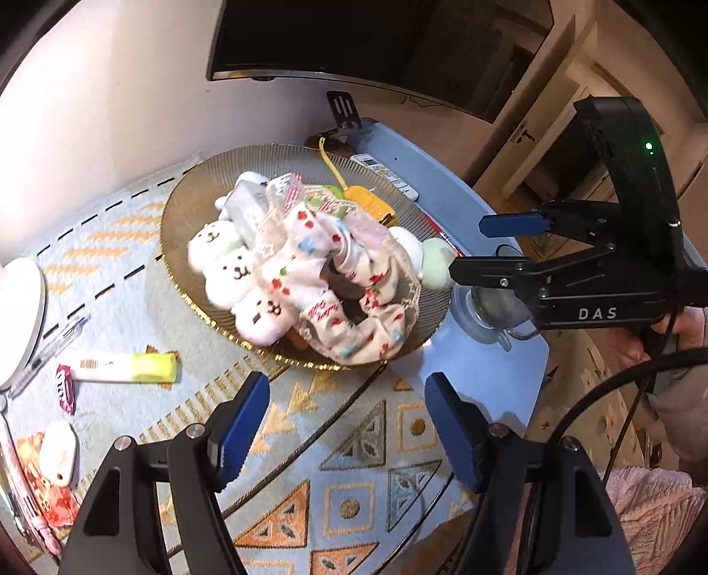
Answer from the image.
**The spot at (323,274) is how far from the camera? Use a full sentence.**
Relative to the camera, the spot at (323,274) sits at a depth of 168 mm.

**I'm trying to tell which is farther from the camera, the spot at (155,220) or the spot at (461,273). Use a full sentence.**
In terms of distance to the camera, between the spot at (155,220) and the spot at (461,273) the larger belongs to the spot at (155,220).

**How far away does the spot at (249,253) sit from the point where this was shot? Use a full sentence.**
The depth of the spot at (249,253) is 193 mm.

